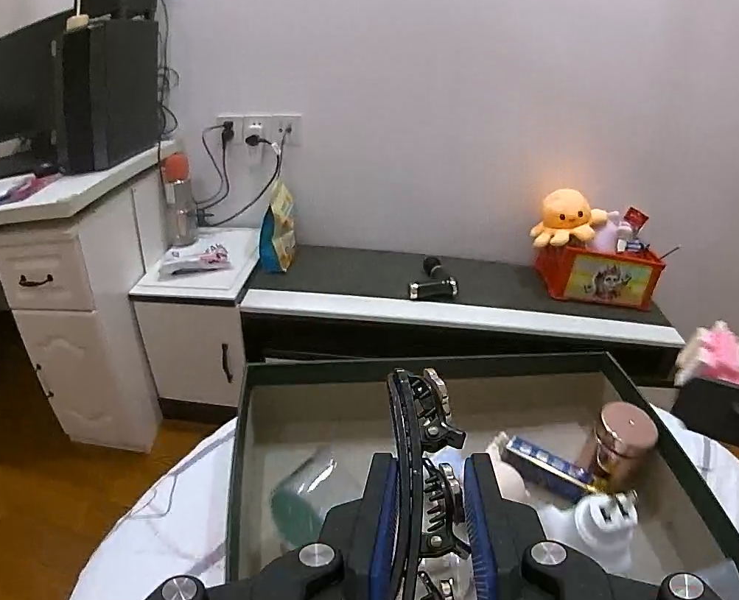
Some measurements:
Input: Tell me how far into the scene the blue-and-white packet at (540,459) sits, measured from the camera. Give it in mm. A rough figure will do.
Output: 272 millimetres.
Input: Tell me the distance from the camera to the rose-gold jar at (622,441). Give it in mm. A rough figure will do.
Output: 248 millimetres.
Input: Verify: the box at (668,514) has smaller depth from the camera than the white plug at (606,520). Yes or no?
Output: No.
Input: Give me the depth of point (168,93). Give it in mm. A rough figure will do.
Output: 1146 millimetres.
